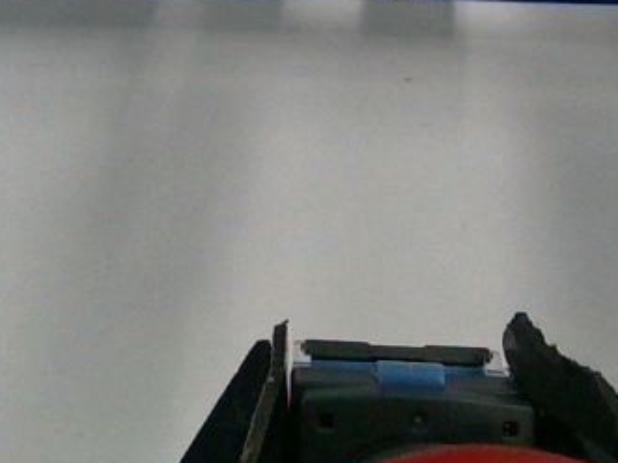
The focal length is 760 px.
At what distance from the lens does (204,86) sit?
0.424 meters

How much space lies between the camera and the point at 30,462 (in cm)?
30.5

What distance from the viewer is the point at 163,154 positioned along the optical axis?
15.57 inches

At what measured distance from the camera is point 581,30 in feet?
1.455

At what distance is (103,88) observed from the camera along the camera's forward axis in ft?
1.399

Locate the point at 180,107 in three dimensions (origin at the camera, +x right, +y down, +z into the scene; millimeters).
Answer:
(-71, -69, 415)

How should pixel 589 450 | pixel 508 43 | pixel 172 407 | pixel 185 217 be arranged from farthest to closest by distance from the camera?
1. pixel 508 43
2. pixel 185 217
3. pixel 172 407
4. pixel 589 450

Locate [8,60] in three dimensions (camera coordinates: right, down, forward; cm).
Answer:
(-17.8, -10.2, 44.5)

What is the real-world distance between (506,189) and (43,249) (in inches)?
8.97

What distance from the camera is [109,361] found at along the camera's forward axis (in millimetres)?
328

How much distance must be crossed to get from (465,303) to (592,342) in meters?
0.056

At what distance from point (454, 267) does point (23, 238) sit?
0.681 ft

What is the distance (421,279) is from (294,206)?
0.240 ft

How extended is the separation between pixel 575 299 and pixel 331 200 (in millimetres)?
124

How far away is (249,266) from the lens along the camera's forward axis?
0.354 m

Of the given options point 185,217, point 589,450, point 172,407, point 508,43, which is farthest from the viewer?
point 508,43

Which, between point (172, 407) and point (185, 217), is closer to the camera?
point (172, 407)

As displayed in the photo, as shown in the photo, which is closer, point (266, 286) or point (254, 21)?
point (266, 286)

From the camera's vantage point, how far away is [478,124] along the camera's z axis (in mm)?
400

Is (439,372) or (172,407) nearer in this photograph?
(439,372)

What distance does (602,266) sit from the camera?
34.7cm

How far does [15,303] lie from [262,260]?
0.114m

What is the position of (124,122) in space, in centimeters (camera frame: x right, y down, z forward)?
(-10.1, -6.0, 41.1)
